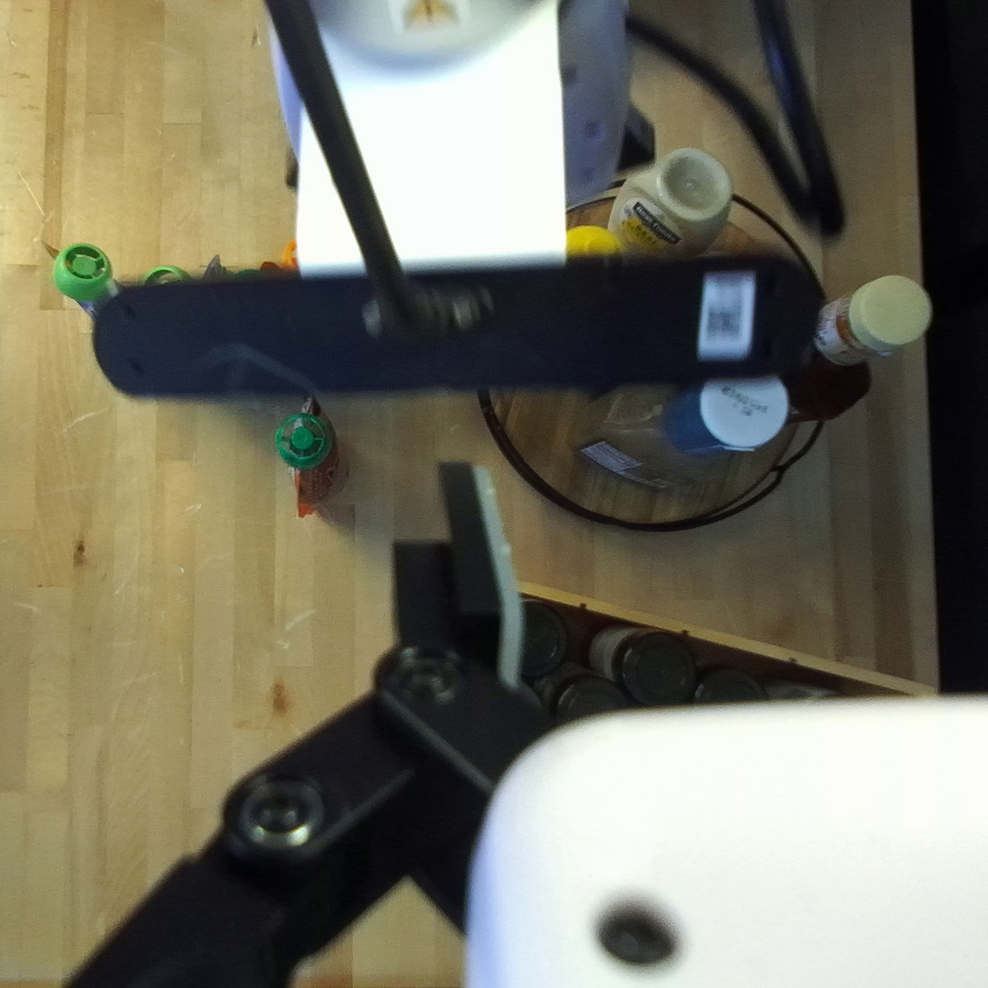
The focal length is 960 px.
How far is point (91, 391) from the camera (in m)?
0.684
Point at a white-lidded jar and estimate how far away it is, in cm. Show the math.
Location: (876, 320)
Edges: (856, 290), (888, 353)
Apparent size = sqrt((888 - 856)^2 + (353 - 290)^2) = 71 px
Physical size ≈ 3.4 cm
Distance = focal length * physical size / apparent size = 960 * 3.4 / 71 = 46.0 cm
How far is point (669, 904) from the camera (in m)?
0.074
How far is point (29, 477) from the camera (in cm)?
67.9
